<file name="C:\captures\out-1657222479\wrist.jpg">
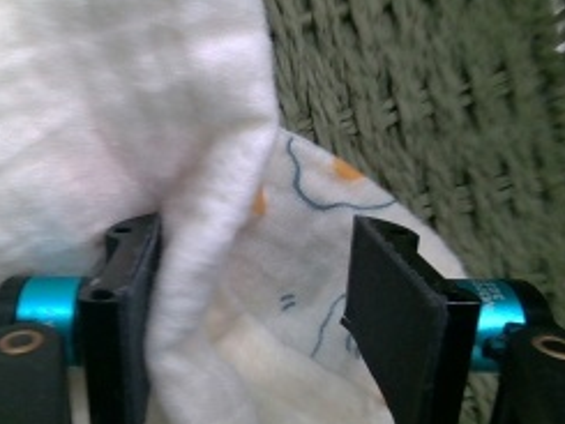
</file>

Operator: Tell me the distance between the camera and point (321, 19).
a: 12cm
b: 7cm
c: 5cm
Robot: a
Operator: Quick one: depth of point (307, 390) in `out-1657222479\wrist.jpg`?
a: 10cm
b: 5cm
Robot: a
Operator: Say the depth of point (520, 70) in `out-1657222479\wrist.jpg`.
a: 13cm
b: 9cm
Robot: a
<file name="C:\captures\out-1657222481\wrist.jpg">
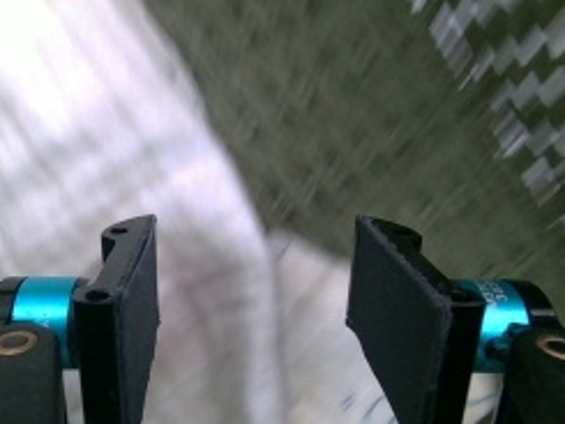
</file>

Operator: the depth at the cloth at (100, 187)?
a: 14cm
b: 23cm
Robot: a
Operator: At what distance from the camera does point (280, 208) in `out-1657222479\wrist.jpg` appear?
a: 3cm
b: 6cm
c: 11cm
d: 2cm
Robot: c
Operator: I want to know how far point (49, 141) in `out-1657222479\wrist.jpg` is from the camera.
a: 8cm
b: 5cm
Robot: a
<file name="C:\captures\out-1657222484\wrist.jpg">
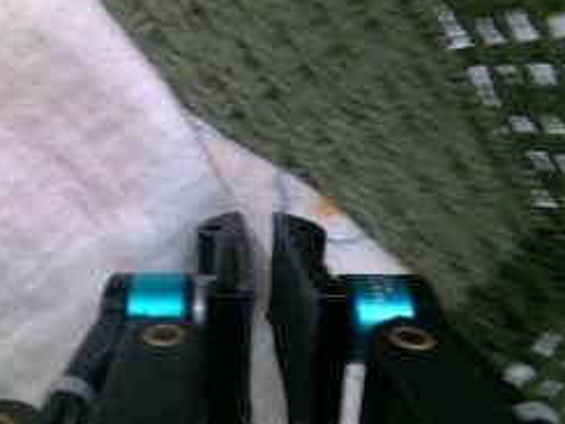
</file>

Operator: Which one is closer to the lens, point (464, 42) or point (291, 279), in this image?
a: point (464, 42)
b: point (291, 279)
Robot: b
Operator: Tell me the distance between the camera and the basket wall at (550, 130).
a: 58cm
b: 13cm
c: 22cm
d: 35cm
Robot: b
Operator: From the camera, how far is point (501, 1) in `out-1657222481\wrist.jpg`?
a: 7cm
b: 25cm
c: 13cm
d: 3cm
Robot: c
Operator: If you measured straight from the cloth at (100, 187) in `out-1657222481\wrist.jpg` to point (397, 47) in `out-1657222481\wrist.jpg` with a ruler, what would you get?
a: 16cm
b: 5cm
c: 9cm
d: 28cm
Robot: c
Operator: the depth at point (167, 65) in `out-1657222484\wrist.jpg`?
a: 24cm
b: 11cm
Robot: b
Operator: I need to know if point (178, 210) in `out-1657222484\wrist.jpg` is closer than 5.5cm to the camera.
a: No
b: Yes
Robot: a
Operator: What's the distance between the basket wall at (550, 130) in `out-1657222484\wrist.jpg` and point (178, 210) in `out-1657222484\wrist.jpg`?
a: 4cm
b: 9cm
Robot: b
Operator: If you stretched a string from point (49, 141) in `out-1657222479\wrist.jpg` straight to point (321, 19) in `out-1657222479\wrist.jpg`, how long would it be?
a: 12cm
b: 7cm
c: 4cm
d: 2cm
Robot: b
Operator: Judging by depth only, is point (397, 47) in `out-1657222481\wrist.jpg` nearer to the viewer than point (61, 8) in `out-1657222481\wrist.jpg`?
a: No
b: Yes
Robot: a
